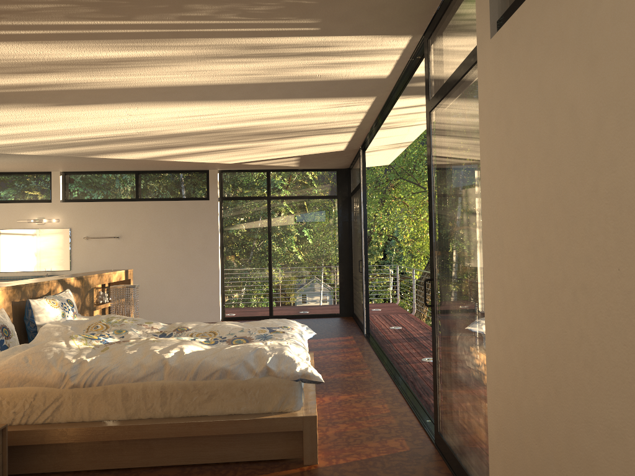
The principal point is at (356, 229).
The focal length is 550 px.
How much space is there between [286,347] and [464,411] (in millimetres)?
1170

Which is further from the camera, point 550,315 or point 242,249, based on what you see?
point 242,249

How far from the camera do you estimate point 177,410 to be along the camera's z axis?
3.05m

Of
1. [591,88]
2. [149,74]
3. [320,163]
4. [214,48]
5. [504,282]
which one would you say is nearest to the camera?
[591,88]

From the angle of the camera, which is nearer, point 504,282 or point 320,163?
point 504,282

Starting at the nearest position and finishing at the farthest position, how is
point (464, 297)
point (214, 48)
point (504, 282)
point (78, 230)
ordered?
point (504, 282) → point (464, 297) → point (214, 48) → point (78, 230)

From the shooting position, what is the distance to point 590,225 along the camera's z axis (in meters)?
1.38

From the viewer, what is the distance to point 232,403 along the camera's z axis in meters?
3.08

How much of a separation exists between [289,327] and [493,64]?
108 inches

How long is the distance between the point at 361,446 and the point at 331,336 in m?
3.95

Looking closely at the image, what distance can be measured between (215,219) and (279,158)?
2.46 metres

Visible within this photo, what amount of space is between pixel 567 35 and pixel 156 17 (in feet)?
6.03

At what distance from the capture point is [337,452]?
3.19 m

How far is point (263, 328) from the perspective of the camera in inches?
159

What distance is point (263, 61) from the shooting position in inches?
130

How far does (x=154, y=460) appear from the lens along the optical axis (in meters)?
3.03

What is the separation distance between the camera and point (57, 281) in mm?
4550

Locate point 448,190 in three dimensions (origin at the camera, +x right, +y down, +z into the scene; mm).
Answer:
(484, -205, 2860)

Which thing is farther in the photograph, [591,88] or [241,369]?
[241,369]

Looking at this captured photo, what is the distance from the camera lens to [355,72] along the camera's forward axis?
3.88m

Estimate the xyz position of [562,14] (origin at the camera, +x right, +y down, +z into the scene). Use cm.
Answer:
(57, -59, 150)

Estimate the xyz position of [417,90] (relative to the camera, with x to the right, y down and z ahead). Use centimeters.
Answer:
(54, -121, 475)

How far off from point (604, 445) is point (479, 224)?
3.83ft
